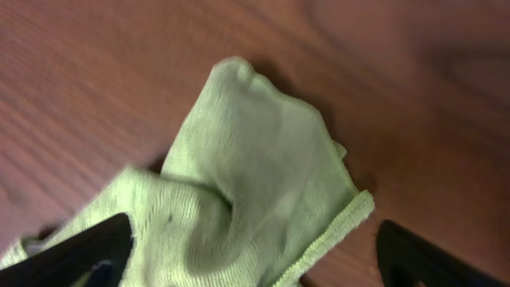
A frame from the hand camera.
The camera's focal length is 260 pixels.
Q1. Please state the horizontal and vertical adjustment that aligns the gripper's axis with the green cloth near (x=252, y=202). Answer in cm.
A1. It's 0.1 cm to the left and 4.4 cm down.

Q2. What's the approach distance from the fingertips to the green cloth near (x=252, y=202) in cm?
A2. Something like 7.7 cm.

